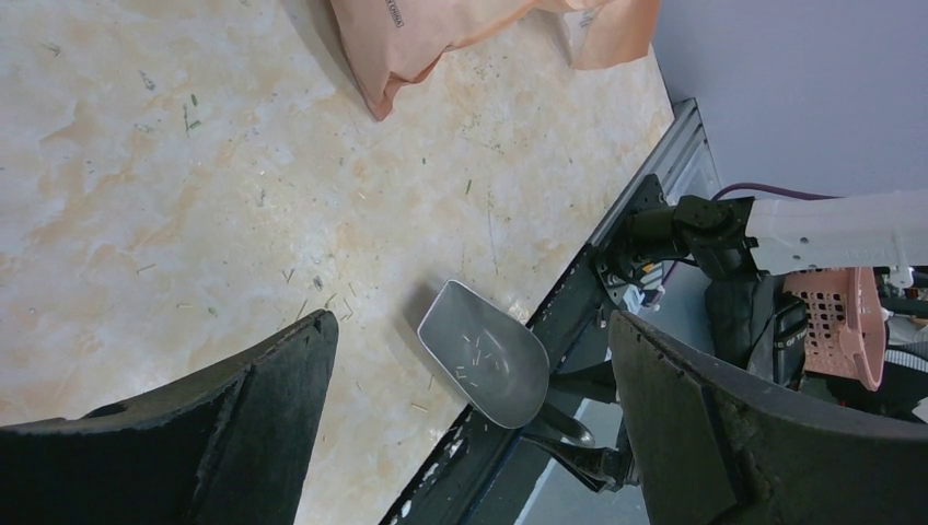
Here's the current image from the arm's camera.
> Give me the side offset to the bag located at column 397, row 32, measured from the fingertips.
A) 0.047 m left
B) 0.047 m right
A)
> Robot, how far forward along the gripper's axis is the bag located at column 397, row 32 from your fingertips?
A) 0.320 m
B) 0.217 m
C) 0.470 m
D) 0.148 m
B)
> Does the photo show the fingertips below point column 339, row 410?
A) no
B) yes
A)
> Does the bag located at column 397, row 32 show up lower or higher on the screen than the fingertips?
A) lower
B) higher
B)
